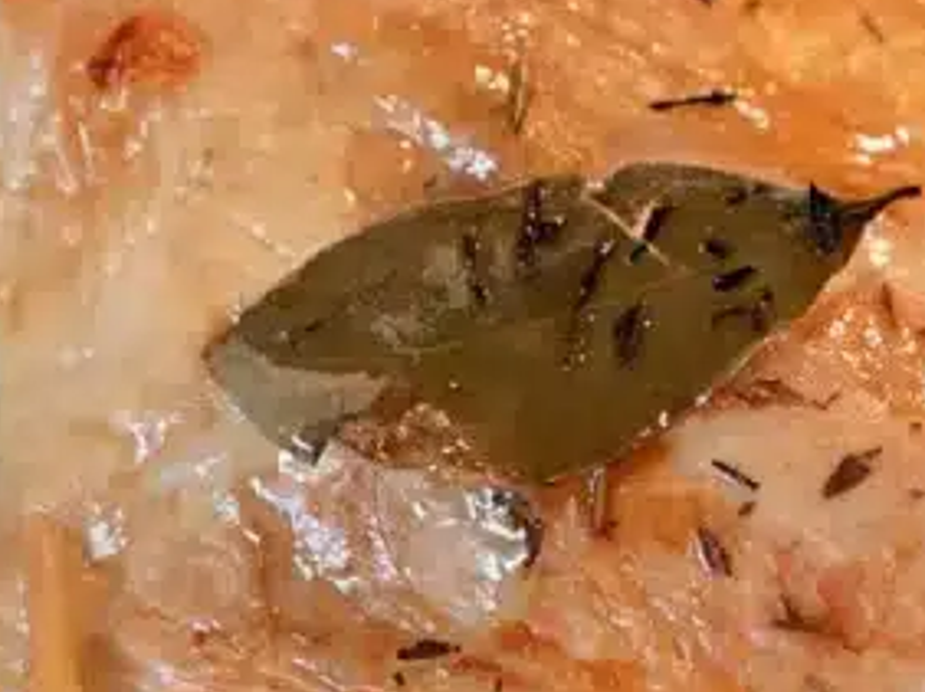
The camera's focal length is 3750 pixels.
- Sanity check: how long is the bay leaf near column 542, row 313 really?
- 5.2 centimeters
- Could you tell me whether the bay leaf near column 542, row 313 would fit into a gap 3.5 centimeters wide?
- Yes
- what is distance of the bay leaf near column 542, row 313 to the camera
- 27.1 centimeters
